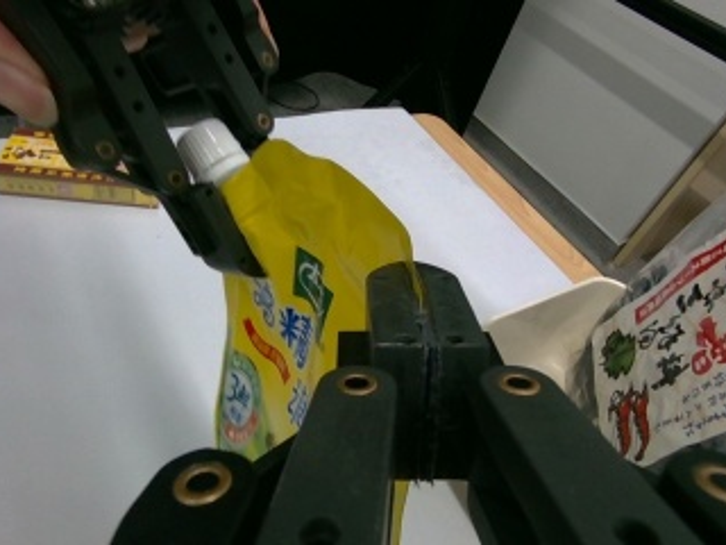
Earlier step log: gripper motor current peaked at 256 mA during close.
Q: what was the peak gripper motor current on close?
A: It peaked at 256 mA.
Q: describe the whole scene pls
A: Two dark grippers are at a yellow, white-capped pouch above a white table with a wood-coloured edge. A yellowish box sits at the left, and a cream container and a printed plastic bag are on the right. Part of a person's hand shows at the upper left, and the background is dark with a grey panel.
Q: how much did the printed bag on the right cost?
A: Can't tell its price from the photo.
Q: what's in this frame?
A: A wrist or gripper camera view of dark gripper jaws holding a yellow pouch with a white cap over a white tabletop.
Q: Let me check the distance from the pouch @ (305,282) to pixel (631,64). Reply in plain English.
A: That's roughly 146.7 cm.
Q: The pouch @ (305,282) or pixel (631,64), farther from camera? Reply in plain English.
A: Pixel (631,64) is farther.
